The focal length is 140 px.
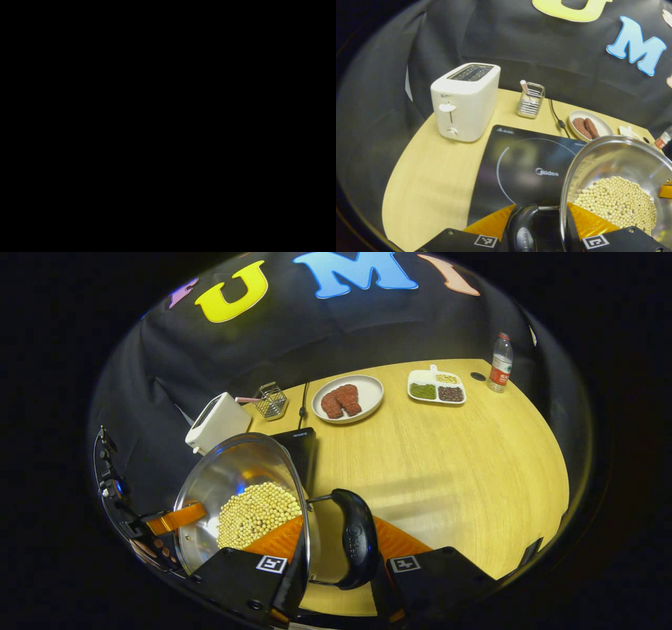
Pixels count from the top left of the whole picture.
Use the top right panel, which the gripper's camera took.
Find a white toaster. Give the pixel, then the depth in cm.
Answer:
(465,102), 31.3 cm

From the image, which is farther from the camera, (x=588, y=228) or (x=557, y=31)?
(x=557, y=31)

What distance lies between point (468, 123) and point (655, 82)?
3.457ft

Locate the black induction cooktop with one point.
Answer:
(524, 168)

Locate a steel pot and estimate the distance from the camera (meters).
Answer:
(626,159), 0.176 meters

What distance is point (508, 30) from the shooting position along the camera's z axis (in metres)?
0.504

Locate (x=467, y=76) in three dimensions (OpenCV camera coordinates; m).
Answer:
(-0.110, -0.153, 0.364)

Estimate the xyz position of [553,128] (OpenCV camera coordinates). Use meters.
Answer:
(0.188, 0.010, 0.510)

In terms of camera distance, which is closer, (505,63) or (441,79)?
(441,79)

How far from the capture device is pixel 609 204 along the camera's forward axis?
13.9cm

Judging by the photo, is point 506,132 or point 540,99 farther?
point 540,99

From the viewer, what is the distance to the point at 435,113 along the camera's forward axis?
0.355 metres

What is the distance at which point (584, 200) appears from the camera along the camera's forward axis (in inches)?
6.07

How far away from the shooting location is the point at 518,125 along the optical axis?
50.2 cm

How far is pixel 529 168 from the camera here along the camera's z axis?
11.88 inches

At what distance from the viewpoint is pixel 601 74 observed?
55.6 centimetres

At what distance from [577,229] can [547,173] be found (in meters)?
0.235

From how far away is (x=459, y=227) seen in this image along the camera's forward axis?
0.705 feet

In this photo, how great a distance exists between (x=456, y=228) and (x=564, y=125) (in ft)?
1.654

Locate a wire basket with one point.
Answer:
(530,100)

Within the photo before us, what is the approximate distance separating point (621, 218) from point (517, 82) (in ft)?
2.365
